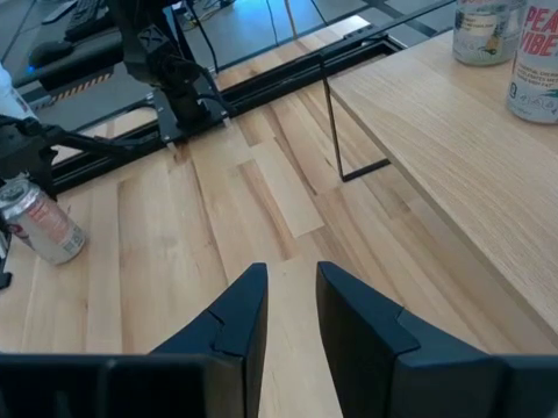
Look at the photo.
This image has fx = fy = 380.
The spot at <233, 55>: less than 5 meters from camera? Yes
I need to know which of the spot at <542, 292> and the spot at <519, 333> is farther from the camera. The spot at <519, 333>
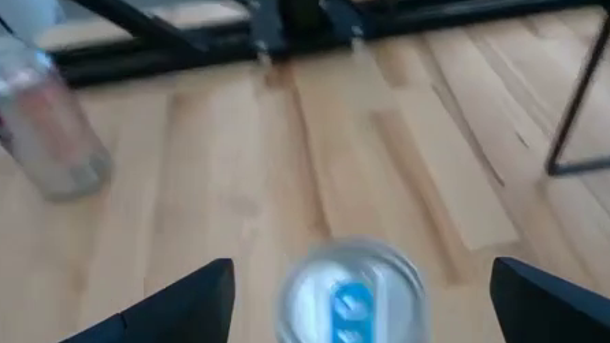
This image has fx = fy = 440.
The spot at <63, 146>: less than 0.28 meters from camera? No
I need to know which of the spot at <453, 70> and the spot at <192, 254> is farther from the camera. The spot at <453, 70>
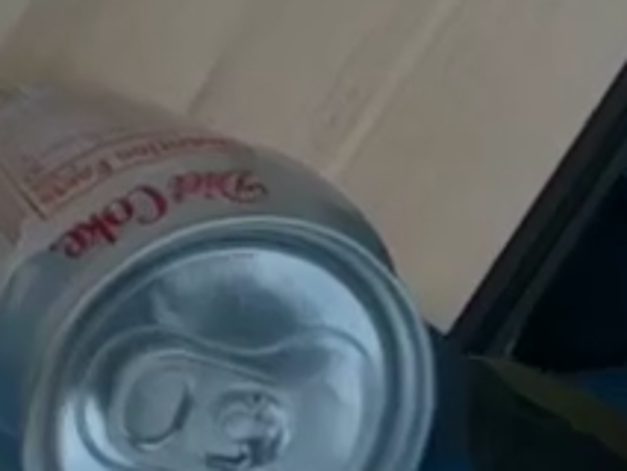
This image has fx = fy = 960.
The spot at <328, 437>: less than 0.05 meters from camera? No
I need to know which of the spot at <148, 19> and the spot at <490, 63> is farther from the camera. The spot at <490, 63>
